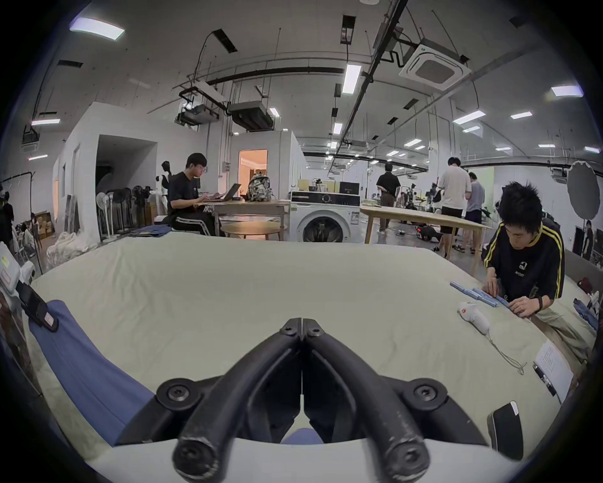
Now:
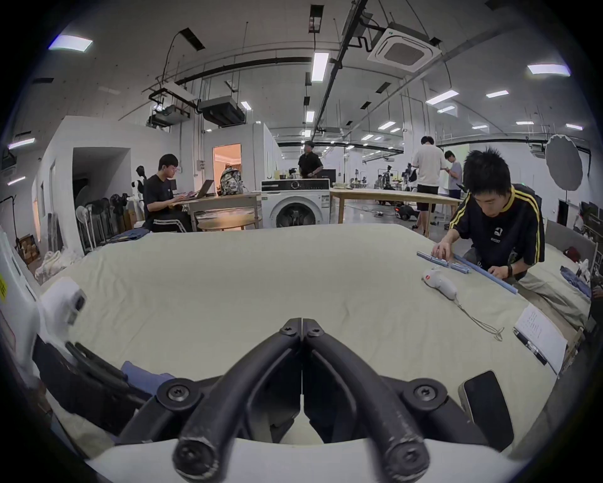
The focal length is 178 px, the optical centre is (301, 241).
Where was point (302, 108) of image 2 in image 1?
[329, 119]
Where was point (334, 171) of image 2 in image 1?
[357, 185]
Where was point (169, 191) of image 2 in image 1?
[195, 189]
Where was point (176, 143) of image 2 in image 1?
[203, 143]
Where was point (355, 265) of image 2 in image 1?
[394, 293]
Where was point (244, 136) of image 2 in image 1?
[271, 142]
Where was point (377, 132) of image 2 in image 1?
[402, 148]
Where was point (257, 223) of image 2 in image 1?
[281, 232]
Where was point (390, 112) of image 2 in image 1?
[416, 129]
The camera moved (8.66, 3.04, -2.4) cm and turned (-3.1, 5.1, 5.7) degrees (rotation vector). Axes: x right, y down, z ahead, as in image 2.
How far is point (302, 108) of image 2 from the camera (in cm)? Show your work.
Match in image 1: (329, 119)
Lens distortion: too large to triangulate
Depth by eye ≈ 695.8 cm
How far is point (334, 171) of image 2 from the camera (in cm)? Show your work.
Match in image 1: (357, 185)
Lens distortion: small
Without the rotation = (357, 185) rotated by (3.1, -5.1, -5.7) degrees = (335, 171)
Parallax in x = 335 − 334 = 1 px, too small to triangulate
Depth by eye ≈ 757.0 cm
